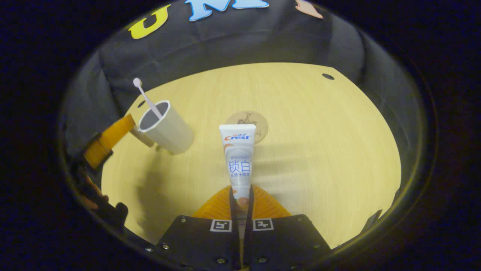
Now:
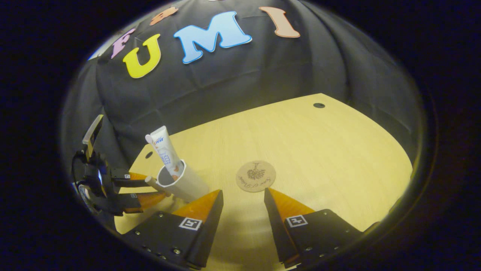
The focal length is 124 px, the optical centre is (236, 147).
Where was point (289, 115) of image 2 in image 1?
[293, 76]
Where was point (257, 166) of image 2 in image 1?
[250, 117]
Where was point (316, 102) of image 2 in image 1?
[325, 73]
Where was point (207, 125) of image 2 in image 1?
[205, 74]
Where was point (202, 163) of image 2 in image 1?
[192, 110]
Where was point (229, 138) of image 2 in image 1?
[225, 87]
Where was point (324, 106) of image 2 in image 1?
[333, 78]
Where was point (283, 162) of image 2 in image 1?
[277, 117]
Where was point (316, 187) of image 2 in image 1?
[307, 151]
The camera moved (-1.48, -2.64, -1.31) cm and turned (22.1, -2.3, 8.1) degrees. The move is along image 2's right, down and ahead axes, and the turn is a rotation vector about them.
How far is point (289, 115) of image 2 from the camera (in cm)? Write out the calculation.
Match in image 1: (293, 76)
Lens distortion: too large to triangulate
Depth ≈ 43.6 cm
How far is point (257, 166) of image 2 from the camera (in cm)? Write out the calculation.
Match in image 1: (250, 117)
Lens distortion: small
With the camera's turn undone = (250, 117) rotated by (-22.1, 2.3, -8.1) degrees = (254, 163)
Disparity in x = 254 - 257 = -3 px, too small to triangulate
Depth ≈ 29.2 cm
